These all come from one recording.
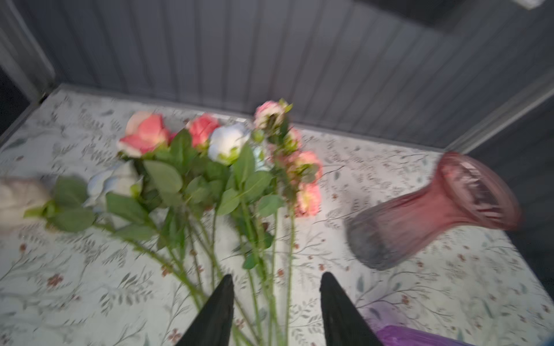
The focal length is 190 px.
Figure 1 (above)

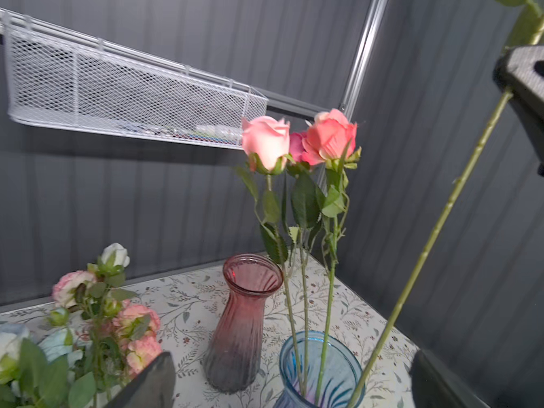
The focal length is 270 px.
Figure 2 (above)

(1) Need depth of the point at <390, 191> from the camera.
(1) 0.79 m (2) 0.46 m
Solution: 1
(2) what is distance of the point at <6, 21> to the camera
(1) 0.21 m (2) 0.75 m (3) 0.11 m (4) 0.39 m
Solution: 4
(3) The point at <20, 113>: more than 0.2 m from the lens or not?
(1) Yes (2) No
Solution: 1
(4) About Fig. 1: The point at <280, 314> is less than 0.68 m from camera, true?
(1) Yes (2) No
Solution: 1
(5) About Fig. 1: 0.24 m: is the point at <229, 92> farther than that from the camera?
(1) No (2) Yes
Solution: 2
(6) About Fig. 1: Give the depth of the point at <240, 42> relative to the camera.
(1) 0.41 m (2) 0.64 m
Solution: 1
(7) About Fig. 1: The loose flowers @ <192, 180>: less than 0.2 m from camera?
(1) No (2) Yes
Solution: 1
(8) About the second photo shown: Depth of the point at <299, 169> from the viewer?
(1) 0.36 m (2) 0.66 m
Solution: 1
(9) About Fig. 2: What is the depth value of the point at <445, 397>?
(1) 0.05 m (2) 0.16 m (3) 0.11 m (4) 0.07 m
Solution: 4
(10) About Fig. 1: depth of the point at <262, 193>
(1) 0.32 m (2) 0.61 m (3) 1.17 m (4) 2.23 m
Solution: 1
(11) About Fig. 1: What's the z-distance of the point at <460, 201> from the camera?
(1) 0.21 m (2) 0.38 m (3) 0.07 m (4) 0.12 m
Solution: 1
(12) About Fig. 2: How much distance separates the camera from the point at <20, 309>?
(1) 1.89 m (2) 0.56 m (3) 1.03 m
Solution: 2
